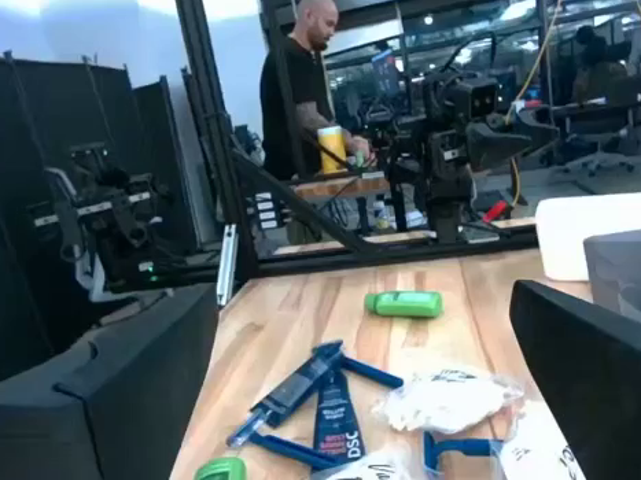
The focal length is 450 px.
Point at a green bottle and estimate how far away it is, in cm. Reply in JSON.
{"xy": [404, 303], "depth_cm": 56.1}
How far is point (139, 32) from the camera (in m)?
3.798
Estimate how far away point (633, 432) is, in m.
0.072
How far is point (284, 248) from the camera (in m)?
0.941
